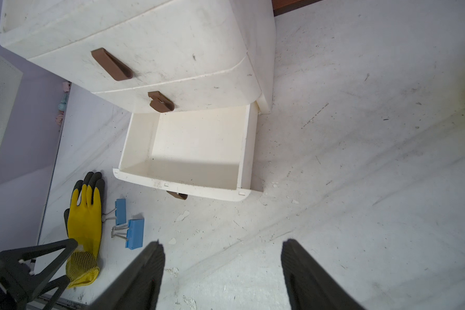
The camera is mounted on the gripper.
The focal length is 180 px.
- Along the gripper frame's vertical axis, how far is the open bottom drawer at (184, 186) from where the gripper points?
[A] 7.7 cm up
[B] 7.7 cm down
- [B] 7.7 cm down
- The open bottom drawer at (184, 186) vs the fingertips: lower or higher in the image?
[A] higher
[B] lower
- [A] higher
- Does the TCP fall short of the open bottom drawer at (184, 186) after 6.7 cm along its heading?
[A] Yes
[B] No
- [A] Yes
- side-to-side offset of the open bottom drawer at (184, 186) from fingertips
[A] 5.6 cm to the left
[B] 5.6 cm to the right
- [A] 5.6 cm to the left
